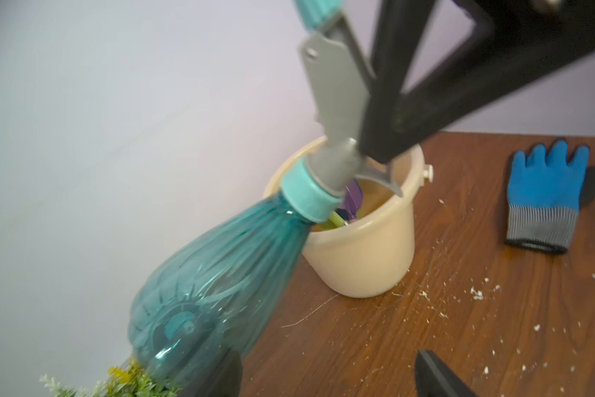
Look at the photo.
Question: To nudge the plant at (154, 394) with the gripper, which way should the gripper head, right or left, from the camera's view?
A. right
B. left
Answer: B. left

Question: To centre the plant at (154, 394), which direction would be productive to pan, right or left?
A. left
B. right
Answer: A. left

